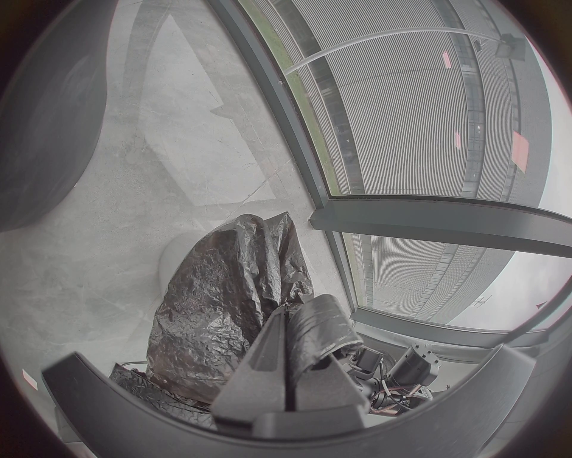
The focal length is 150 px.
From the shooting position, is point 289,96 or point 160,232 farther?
point 289,96

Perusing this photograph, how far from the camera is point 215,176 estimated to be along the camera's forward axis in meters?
0.345

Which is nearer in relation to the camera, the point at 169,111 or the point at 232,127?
the point at 169,111

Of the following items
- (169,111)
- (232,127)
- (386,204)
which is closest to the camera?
(169,111)

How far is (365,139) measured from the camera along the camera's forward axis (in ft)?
1.318

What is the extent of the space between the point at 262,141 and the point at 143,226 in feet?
1.281

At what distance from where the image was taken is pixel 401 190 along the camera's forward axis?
1.474 feet

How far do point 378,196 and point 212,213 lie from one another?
556mm

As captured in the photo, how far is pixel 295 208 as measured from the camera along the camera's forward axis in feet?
1.886

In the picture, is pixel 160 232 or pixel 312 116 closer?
pixel 160 232

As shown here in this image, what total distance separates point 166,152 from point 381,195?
65.3cm

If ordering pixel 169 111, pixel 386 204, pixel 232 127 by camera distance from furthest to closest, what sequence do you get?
pixel 386 204
pixel 232 127
pixel 169 111

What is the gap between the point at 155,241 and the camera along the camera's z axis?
0.262 metres

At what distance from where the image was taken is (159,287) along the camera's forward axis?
26.4 cm

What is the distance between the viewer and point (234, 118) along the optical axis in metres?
0.350

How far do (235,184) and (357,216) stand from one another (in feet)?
1.380

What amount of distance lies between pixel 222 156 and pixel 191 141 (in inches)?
3.38

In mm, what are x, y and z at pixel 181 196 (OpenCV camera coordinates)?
(-230, -73, 297)

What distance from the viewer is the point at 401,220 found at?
427mm

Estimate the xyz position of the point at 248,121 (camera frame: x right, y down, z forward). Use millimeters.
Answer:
(-109, -310, 382)

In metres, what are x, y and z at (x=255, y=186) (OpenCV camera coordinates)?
(-0.089, -0.126, 0.437)

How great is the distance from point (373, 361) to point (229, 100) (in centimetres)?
62.4

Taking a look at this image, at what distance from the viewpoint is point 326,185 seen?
1.980 feet
